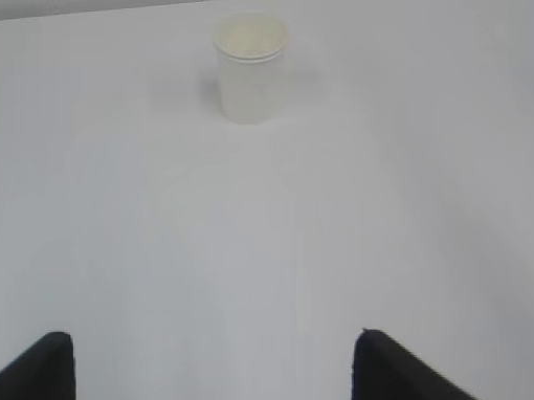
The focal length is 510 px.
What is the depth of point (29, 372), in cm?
9.8
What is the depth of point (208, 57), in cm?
58.9
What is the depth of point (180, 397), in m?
0.351
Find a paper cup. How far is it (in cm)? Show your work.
Position in the image: (251, 39)
Edge pixels: (219, 68), (282, 68)
Apparent size = 282 - 219 = 63 px
Actual size ~ 5.8 cm
Distance from the camera = focal length * actual size / apparent size = 510 * 5.8 / 63 = 47.0 cm
